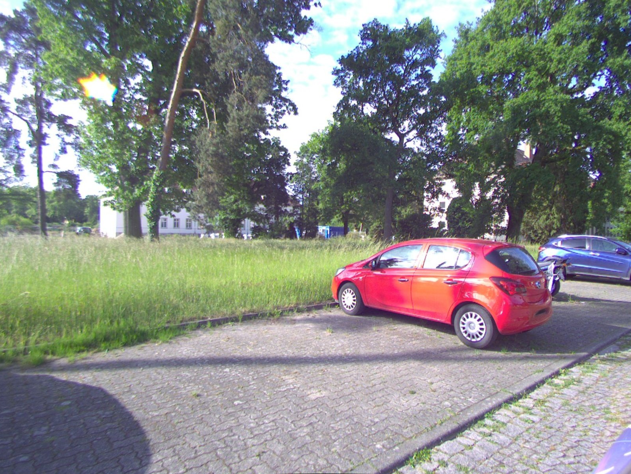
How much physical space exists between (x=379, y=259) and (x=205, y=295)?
10.6 ft

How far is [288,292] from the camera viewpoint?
796 cm

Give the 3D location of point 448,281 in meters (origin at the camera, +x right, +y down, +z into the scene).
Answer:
(1.98, 0.64, 5.78)

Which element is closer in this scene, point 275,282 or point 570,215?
point 275,282

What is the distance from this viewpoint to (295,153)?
172 feet

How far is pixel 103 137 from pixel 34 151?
63.6 ft

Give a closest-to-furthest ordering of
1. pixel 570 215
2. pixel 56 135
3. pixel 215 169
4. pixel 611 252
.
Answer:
pixel 611 252 < pixel 215 169 < pixel 56 135 < pixel 570 215

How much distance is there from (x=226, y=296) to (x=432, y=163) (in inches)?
963

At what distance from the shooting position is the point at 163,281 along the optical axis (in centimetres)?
719

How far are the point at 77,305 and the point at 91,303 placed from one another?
0.19 meters

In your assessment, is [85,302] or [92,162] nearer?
[85,302]

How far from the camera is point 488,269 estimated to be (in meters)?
5.43

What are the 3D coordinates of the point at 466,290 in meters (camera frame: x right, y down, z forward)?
(2.17, 0.74, 5.55)

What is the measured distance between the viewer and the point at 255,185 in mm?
58085

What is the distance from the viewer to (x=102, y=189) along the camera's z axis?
25.6 metres

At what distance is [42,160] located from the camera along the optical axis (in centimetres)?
3668

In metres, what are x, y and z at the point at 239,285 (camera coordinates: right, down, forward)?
(-1.53, 0.95, 8.01)

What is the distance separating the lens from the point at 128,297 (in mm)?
6401

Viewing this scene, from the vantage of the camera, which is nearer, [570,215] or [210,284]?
[210,284]

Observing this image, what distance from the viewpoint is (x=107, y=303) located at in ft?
20.3

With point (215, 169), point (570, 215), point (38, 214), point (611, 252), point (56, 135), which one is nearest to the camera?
point (611, 252)

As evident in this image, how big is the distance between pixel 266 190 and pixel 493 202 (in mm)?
29644

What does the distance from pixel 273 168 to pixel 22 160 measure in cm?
2756
